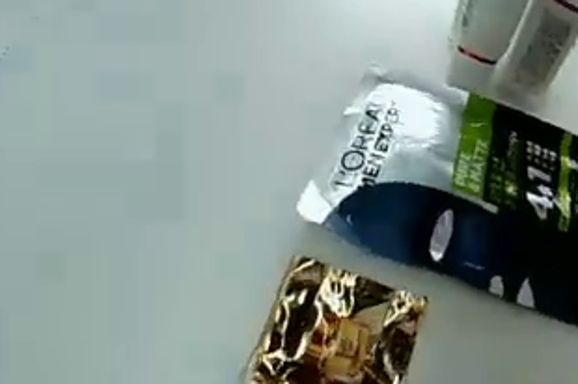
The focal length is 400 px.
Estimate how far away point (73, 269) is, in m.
0.167
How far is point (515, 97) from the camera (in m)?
0.229
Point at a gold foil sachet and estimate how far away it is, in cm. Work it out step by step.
Pixel: (330, 356)
Opposite edges: (268, 319), (407, 369)
Span in the image = sqrt((407 - 268)^2 + (369 - 319)^2) = 148 px
True span: about 6.3 cm
Distance from the camera = focal length * true span / span in the image = 400 * 6.3 / 148 = 17.0 cm
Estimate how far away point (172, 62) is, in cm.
22.9
